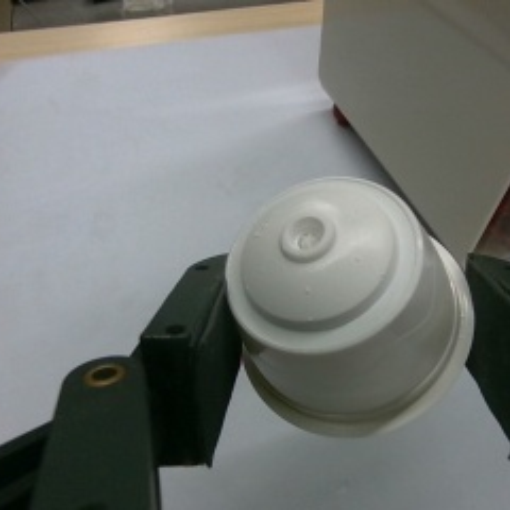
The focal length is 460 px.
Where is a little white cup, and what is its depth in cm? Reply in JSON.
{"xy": [349, 296], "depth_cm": 7.4}
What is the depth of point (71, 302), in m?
0.196
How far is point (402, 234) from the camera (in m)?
0.079
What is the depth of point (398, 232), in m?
0.079
